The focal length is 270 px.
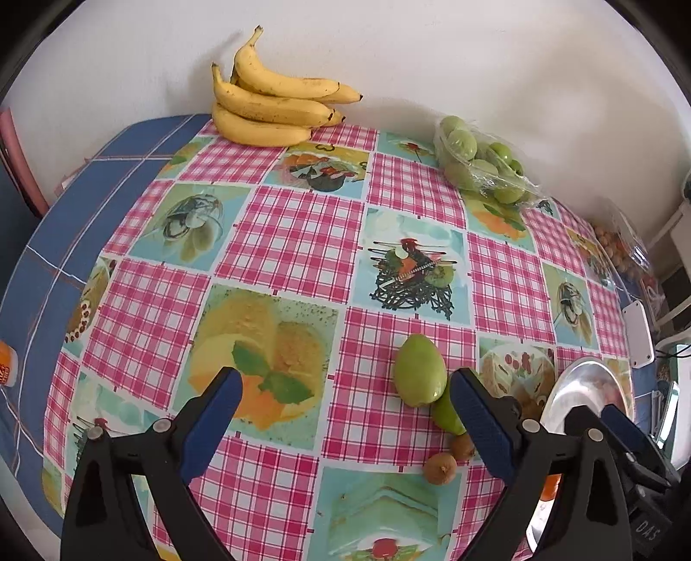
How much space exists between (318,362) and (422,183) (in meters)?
0.265

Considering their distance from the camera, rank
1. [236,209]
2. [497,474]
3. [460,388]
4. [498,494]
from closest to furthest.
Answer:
[497,474]
[460,388]
[498,494]
[236,209]

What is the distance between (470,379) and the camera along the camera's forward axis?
0.098m

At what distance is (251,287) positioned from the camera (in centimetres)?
22.0

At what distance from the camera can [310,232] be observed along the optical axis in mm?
255

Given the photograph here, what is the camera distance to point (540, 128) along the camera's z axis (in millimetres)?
294

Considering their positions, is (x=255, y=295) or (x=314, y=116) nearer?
(x=255, y=295)

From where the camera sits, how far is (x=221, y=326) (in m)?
0.201

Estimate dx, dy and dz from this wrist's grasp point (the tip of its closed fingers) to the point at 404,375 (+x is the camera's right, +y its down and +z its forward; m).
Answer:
(0.042, 0.020, 0.046)

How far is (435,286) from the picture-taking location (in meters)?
0.246

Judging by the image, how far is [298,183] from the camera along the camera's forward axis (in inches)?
11.21

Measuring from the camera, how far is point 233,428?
16.6 cm

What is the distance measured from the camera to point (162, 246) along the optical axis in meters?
0.227

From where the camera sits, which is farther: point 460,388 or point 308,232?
point 308,232

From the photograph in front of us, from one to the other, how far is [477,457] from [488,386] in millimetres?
66

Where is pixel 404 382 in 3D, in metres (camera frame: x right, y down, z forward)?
(0.042, 0.060, 0.176)

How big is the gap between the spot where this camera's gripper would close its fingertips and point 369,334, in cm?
8.8

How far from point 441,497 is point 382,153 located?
416mm

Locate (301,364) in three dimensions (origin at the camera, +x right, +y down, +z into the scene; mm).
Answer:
(-33, 51, 197)

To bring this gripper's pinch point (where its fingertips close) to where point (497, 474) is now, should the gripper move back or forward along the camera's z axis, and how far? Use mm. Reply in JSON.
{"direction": "back", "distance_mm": 68}

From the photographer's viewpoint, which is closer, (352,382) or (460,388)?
(460,388)

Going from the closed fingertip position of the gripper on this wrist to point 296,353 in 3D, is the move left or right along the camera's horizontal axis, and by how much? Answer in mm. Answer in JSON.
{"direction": "left", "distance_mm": 36}

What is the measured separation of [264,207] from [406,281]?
0.167 metres

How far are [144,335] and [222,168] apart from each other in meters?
0.228

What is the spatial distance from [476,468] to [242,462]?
0.615ft

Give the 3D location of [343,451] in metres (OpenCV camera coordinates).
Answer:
(0.000, 0.113, 0.170)

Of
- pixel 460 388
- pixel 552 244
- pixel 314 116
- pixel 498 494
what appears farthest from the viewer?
pixel 552 244
